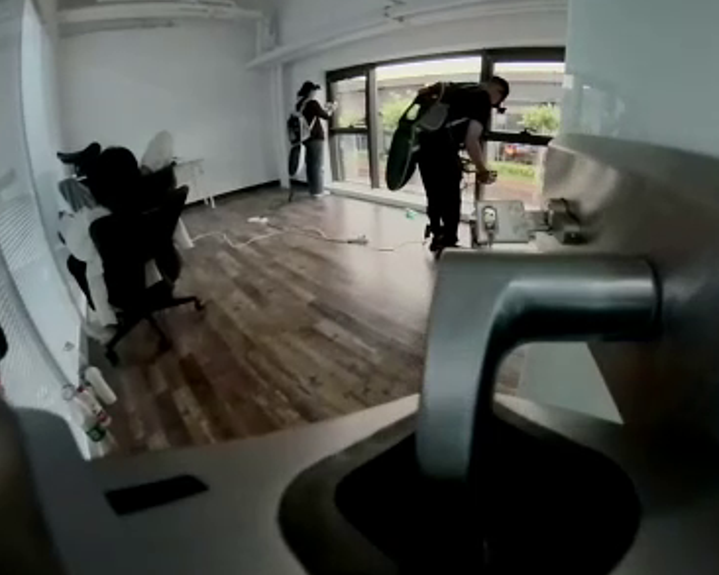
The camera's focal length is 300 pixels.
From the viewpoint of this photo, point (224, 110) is 426 centimeters away.
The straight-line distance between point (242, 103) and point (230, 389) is 462 centimeters.
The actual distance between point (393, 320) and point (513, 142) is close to 214 centimeters.
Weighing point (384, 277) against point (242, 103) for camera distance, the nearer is point (384, 277).
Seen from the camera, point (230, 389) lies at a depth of 141 centimeters.
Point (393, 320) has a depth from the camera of 168 centimeters.
